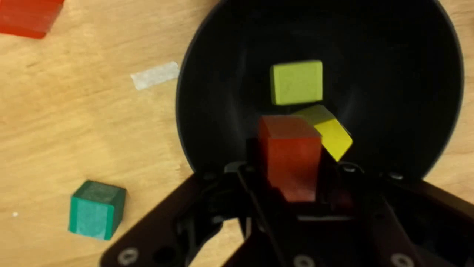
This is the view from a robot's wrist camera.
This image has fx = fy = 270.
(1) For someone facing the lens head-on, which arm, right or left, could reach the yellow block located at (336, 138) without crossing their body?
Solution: left
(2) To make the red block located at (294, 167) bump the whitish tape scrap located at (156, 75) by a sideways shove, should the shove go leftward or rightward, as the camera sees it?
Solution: leftward
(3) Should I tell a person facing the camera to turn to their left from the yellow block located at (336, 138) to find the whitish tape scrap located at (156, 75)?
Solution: no
